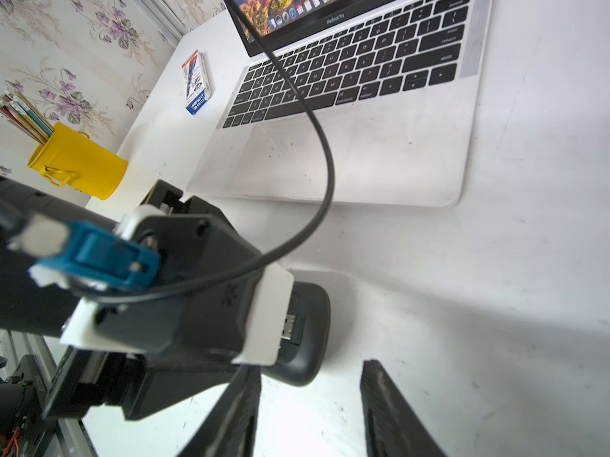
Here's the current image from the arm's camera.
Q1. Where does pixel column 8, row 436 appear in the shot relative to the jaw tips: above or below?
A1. below

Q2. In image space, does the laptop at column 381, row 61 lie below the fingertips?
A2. no

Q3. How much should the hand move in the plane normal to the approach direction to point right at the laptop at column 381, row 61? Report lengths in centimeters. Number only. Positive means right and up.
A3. [6.4, 10.9]

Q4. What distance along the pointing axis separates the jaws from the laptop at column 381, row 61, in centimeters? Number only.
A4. 20.6

